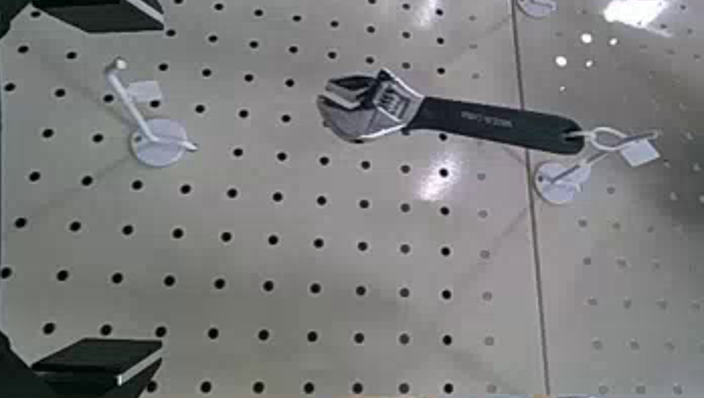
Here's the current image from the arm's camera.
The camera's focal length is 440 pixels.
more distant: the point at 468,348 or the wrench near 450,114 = The point at 468,348
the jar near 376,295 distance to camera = No jar in this image
